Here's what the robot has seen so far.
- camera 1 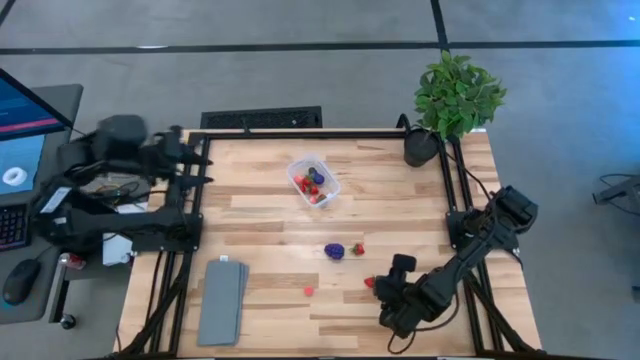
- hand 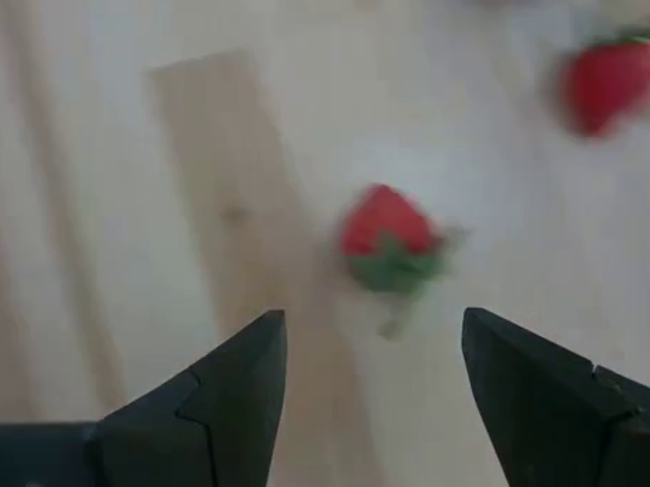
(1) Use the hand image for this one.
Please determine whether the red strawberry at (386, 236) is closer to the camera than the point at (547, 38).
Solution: Yes
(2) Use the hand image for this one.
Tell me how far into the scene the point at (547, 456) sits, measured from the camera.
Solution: It's 70 mm away.
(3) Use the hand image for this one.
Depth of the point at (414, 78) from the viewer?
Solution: Around 172 mm.
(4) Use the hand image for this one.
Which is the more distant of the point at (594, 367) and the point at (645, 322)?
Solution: The point at (645, 322) is farther.
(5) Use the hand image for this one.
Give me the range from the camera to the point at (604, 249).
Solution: About 172 mm.
